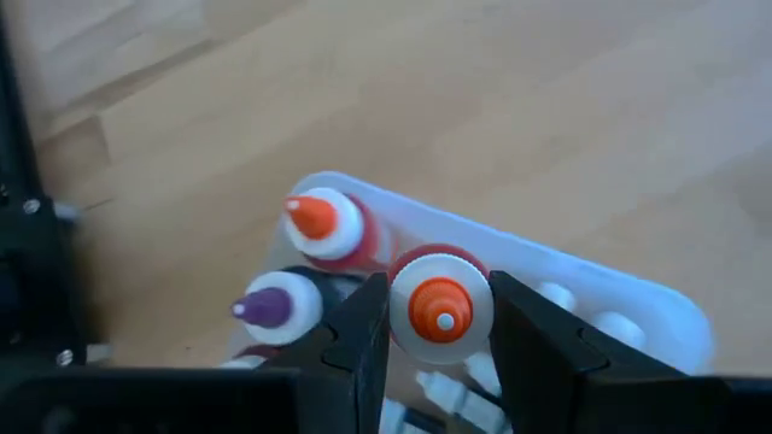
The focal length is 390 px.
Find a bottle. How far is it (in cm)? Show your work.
Location: (339, 234)
Opposite edges: (341, 192), (341, 271)
Span in the image = 271 - 192 = 79 px
True span ≈ 3.4 cm
Distance = focal length * true span / span in the image = 390 * 3.4 / 79 = 16.8 cm
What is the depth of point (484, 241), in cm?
21.9
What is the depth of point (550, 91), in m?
0.250
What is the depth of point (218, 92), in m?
0.288
